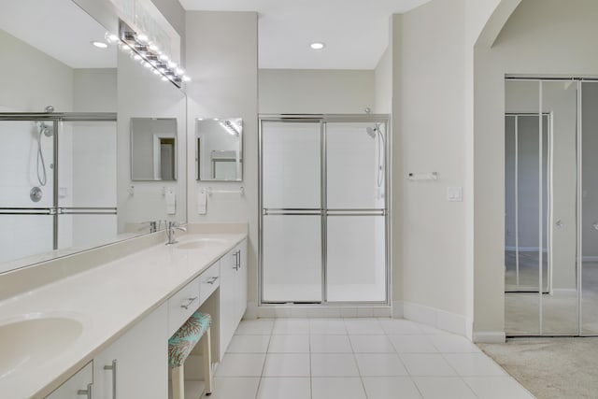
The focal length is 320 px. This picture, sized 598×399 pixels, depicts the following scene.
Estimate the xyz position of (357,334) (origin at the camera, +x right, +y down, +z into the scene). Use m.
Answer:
(0.51, 1.18, 2.82)

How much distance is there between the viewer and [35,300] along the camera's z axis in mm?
1202

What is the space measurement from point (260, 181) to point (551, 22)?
2.79 metres

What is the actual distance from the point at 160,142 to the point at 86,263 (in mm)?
1237

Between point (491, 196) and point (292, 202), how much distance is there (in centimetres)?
177

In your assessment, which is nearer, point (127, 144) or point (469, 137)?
point (127, 144)

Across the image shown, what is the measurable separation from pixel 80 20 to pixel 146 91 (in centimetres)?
70

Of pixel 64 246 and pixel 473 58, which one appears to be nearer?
pixel 64 246

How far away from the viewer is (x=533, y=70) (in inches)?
102

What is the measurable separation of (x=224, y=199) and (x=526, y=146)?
2.69 m

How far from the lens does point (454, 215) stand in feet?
9.25

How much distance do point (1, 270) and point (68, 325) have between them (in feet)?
1.52

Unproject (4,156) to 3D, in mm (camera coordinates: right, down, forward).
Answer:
(-1130, -165, 1229)

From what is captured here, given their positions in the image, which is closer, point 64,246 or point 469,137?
point 64,246

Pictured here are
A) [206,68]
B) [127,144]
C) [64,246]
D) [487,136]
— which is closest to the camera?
[64,246]

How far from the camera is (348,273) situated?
3.33 meters

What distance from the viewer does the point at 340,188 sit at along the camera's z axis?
3.33 meters

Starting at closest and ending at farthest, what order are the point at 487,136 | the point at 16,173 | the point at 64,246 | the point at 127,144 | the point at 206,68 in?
the point at 16,173 < the point at 64,246 < the point at 127,144 < the point at 487,136 < the point at 206,68

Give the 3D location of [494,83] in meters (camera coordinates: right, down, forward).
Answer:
(1.58, -0.93, 2.58)

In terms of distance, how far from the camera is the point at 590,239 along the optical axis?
2.67m

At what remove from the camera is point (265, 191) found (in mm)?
3273

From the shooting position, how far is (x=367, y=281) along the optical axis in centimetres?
332

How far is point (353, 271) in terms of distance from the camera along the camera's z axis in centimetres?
333
